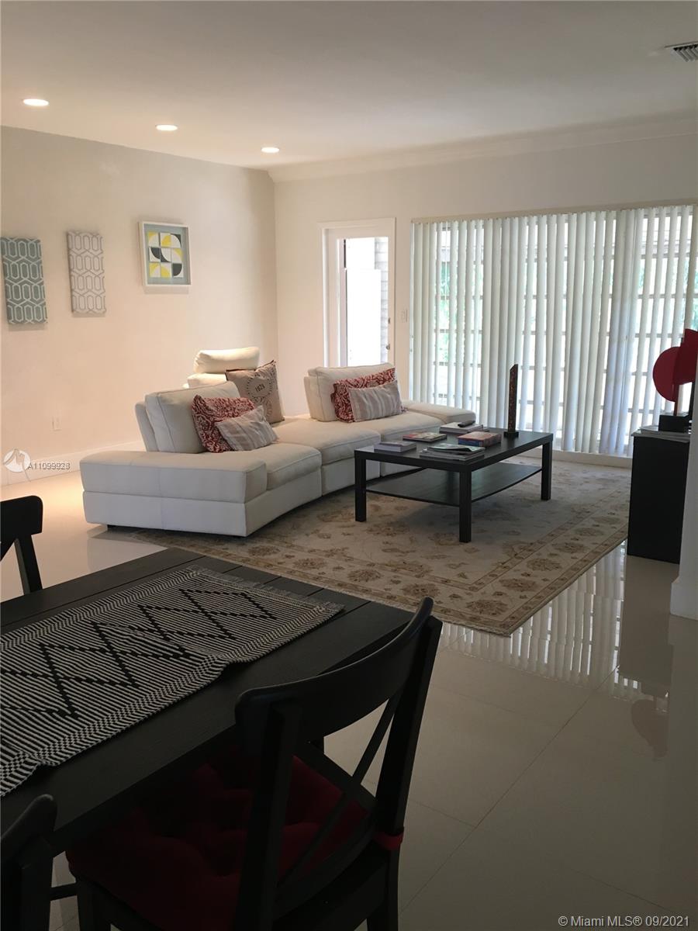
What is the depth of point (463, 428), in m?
5.317
